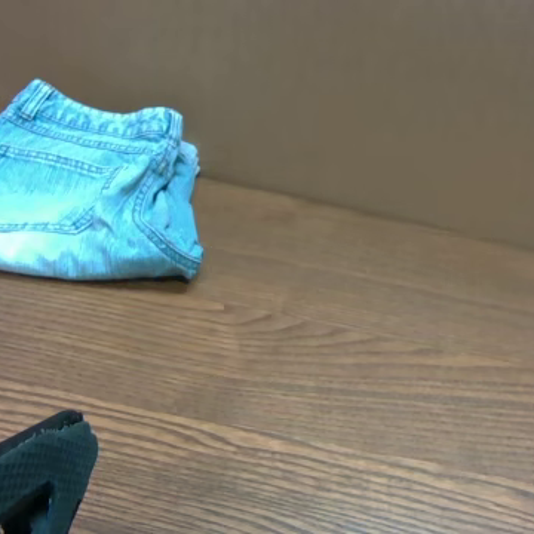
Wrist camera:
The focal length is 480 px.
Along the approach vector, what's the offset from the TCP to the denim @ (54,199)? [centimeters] It's 34.9 cm.
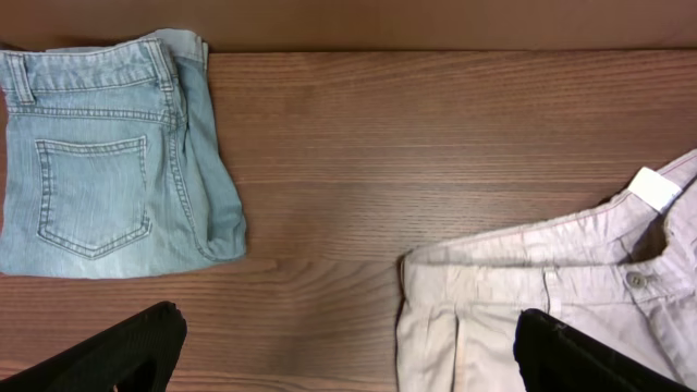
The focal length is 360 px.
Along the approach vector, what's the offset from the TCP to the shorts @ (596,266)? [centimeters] It's 23.8 cm.
